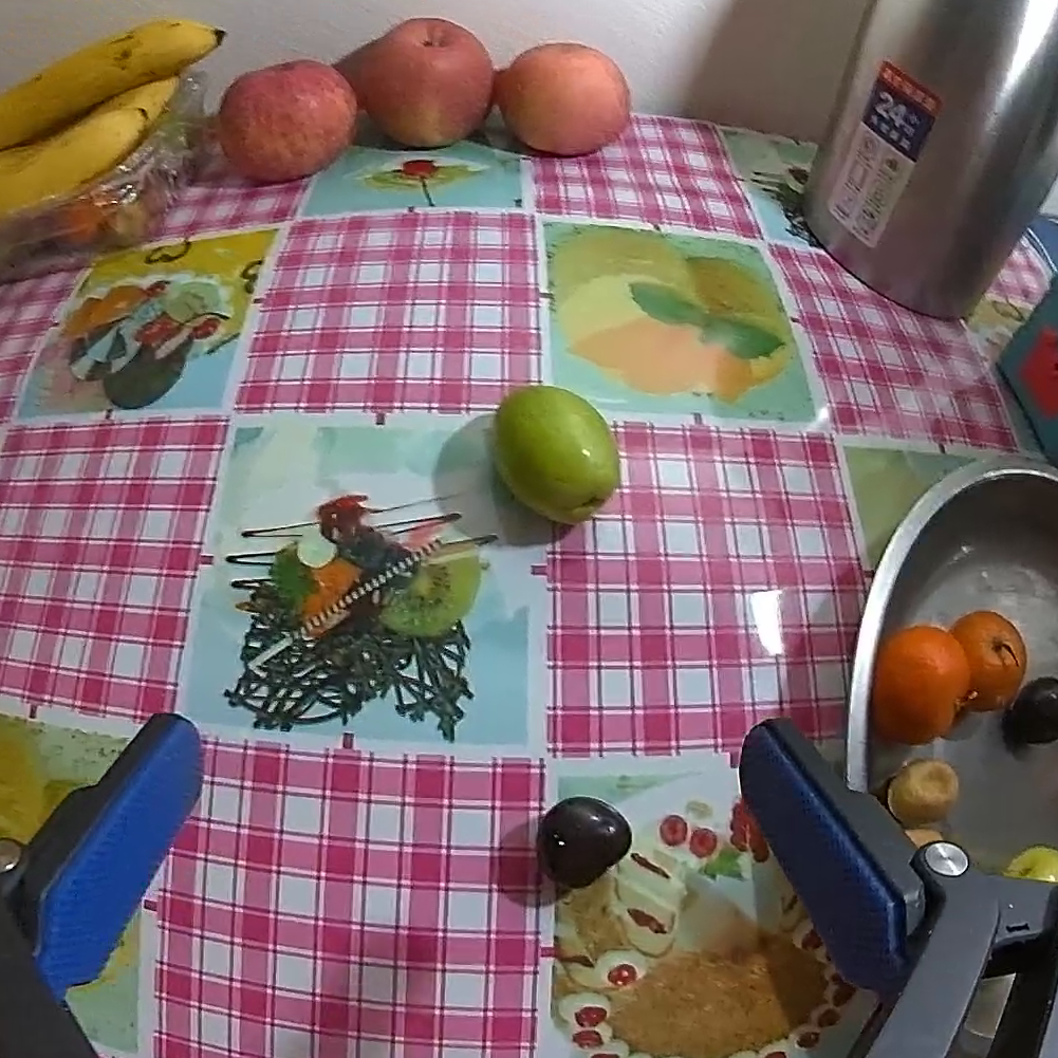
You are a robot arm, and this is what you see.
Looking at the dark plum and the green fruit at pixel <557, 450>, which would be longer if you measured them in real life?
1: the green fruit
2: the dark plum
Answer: 1
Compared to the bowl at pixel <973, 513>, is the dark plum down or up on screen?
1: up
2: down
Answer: 2
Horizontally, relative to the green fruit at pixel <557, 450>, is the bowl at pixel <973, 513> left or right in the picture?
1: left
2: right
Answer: 2
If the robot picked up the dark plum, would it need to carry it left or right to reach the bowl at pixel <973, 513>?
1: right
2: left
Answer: 1
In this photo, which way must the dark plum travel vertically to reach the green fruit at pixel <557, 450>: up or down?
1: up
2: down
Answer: 1
